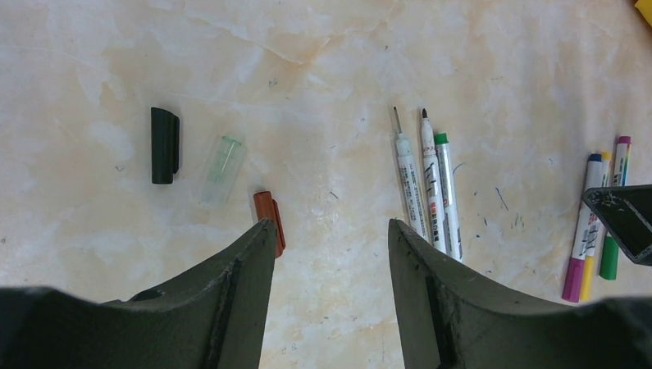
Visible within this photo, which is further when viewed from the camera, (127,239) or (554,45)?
(554,45)

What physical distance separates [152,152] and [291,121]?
8.3 cm

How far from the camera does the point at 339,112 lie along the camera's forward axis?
9.43 inches

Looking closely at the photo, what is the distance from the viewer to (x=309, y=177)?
23.5 cm

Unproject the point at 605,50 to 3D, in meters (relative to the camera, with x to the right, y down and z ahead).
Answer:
(0.268, -0.129, 0.331)

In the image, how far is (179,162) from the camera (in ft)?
0.672

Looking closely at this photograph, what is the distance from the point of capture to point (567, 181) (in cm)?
32.2

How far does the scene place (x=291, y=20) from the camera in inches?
8.85

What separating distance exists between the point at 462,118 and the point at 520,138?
65 mm

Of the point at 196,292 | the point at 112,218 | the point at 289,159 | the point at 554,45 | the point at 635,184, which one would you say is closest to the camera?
the point at 196,292

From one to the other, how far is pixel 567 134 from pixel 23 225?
1.339 ft

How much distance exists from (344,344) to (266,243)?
0.160 m

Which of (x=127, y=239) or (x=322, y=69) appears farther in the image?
(x=322, y=69)

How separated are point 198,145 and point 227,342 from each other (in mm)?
151

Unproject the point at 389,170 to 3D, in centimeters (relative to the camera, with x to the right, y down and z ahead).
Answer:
(4.6, -1.0, 25.6)

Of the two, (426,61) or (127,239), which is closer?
(127,239)

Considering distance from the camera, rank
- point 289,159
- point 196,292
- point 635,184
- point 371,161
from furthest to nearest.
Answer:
point 635,184 > point 371,161 > point 289,159 > point 196,292

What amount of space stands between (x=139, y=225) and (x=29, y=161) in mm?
61

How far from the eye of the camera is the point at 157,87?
200 mm

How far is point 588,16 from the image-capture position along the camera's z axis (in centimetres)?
32.1

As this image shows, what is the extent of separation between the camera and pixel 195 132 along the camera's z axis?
209 mm

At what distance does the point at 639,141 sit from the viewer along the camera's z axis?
357 millimetres

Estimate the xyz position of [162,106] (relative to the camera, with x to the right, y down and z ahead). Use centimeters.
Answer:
(-9.3, -4.5, 20.2)
